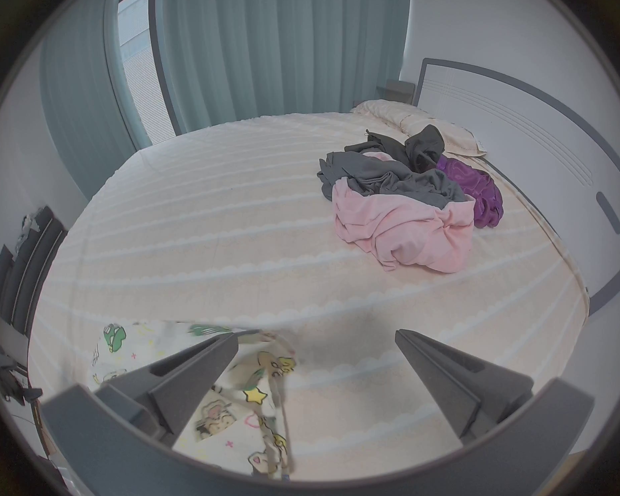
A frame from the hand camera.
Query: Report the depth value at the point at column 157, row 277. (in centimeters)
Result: Its depth is about 23.1 cm.
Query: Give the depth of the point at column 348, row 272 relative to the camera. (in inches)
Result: The point at column 348, row 272 sits about 9.4 in away.
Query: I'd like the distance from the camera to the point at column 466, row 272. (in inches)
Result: 9.1 in or so.
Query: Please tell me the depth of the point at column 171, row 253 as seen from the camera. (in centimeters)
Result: It's 26.0 cm away.
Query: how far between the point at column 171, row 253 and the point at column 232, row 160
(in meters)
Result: It comes to 0.346 m.
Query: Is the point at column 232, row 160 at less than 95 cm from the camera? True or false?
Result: true
